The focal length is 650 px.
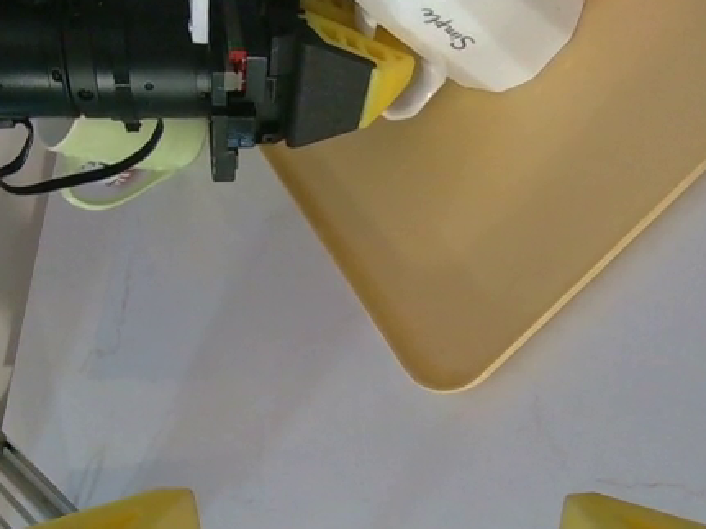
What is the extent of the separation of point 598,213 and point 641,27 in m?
0.086

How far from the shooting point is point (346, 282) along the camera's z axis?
39.2cm

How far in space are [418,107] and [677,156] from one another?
13.3 centimetres

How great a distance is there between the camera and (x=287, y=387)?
41.4 cm

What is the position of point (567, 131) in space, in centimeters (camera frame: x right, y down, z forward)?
(10.2, -6.3, 30.6)

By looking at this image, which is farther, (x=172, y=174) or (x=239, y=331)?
(x=172, y=174)

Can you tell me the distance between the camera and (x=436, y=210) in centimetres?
35.2

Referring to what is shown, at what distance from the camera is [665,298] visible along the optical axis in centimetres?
26.8

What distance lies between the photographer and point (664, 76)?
0.279m

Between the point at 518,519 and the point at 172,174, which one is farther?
the point at 172,174

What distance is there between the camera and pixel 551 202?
1.005ft

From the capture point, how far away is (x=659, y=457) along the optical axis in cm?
26.1

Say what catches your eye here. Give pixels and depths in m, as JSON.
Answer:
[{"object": "yellow board", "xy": [506, 225], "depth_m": 0.321}]

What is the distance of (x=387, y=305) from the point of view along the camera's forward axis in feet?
1.191

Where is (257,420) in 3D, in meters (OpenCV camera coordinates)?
(-0.063, 0.104, 0.430)

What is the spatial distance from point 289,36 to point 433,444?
0.211 m

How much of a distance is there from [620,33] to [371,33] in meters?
0.115

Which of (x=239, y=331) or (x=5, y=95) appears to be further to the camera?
(x=239, y=331)
